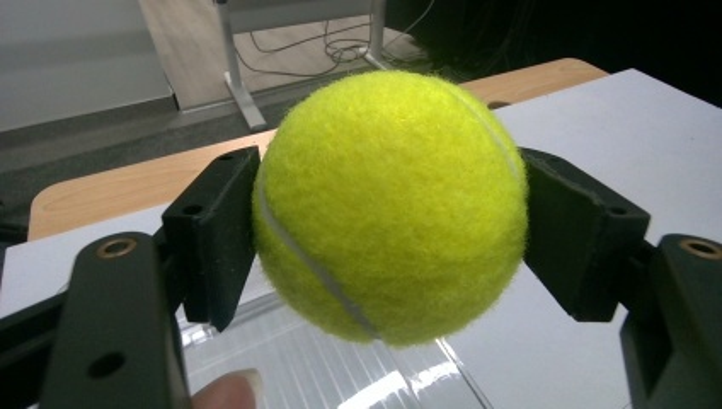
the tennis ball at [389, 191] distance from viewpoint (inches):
3.1
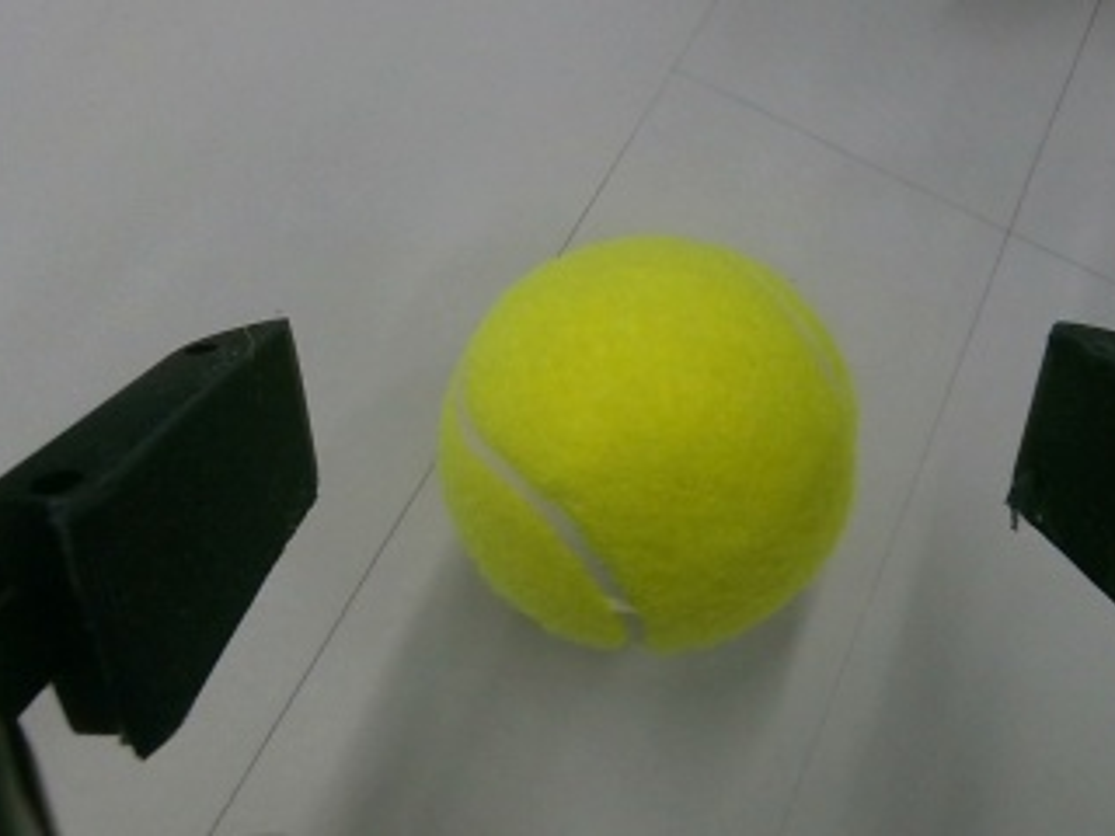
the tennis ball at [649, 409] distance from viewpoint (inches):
3.7
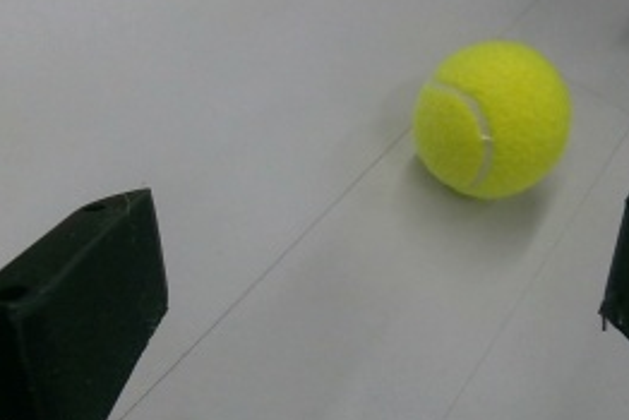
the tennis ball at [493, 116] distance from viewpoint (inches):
7.9
